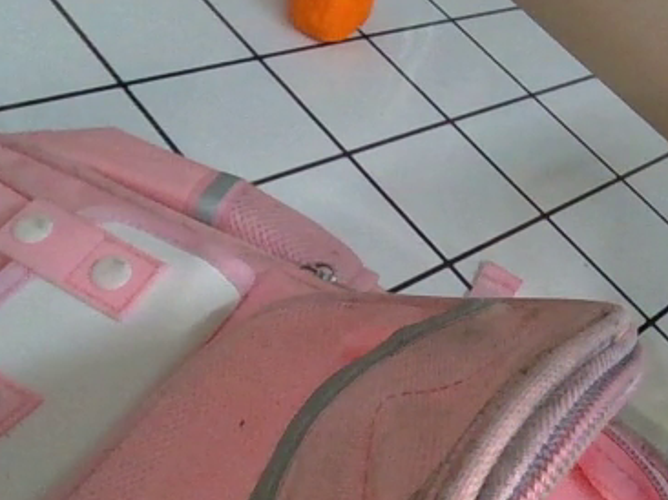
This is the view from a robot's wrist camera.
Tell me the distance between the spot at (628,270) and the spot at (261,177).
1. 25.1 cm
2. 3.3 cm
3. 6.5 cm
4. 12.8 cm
1. 25.1 cm
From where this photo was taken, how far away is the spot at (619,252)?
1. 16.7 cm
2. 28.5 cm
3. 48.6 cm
3. 48.6 cm
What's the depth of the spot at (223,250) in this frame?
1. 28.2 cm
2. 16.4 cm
1. 28.2 cm
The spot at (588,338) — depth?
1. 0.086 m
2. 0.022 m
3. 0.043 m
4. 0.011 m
1. 0.086 m
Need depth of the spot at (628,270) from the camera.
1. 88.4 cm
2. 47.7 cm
2. 47.7 cm
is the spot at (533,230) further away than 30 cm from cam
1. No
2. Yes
2. Yes
